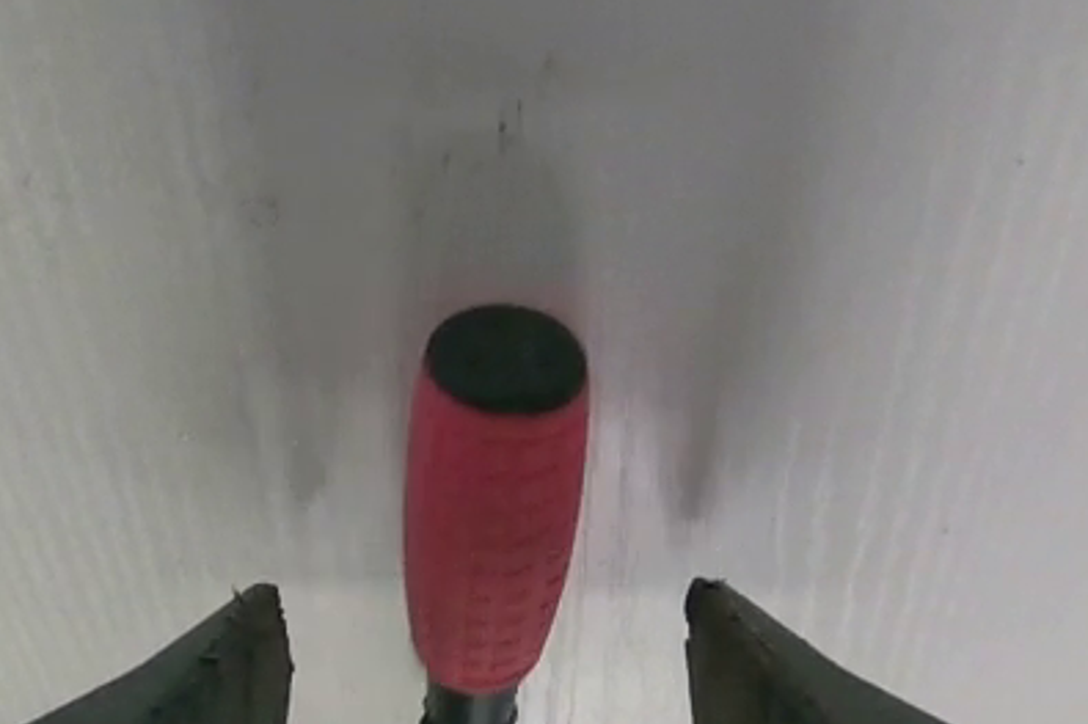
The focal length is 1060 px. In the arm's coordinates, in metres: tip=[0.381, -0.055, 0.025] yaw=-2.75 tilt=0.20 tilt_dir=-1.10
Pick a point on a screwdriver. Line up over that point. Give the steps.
Screwdriver: at (497, 521)
Where the gripper would land: (487, 582)
Gap right in the image ≈ 0.002 m
Gap up in the image ≈ 0.020 m
Image right, in the arm's axes = (cos(yaw), sin(yaw)) = (cos(-2.75), sin(-2.75)) = (-0.924, -0.382)
Image up, in the arm's axes = (-sin(yaw), cos(yaw)) = (0.382, -0.924)
Move = gap right × image right + gap up × image up = 0.002 × (-0.924, -0.382) + 0.020 × (0.382, -0.924) = (0.006, -0.019) m
Target = tip + move = (0.381, -0.055) + (0.006, -0.019) = (0.387, -0.074) m
Length of the move = √(0.006² + (-0.019)²) = 0.01992 m
Lined up before moving (within 0.02 m)? 0.01992 < 0.02, so yes
